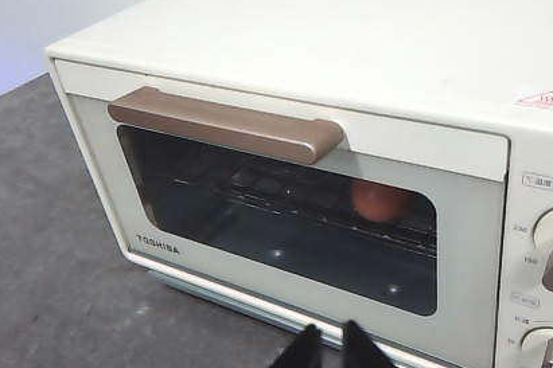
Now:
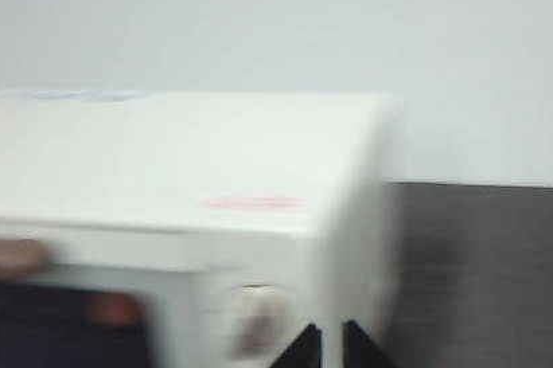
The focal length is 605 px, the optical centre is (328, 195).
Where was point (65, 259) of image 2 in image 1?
[354, 147]
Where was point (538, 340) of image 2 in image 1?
out of view
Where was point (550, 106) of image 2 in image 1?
out of view
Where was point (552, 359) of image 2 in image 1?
out of view
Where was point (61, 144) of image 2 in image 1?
[332, 20]
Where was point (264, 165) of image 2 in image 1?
out of view
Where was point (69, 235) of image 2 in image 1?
[358, 122]
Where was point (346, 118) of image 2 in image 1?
out of view
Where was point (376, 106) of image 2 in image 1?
out of view
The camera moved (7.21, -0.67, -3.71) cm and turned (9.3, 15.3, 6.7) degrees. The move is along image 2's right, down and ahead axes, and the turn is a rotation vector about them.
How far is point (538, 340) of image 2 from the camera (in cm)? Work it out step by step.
Same point in image 1: out of view, so can't triangulate
Depth ≈ 50.8 cm
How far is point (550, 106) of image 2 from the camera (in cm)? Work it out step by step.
Same point in image 1: out of view, so can't triangulate
Depth ≈ 71.0 cm
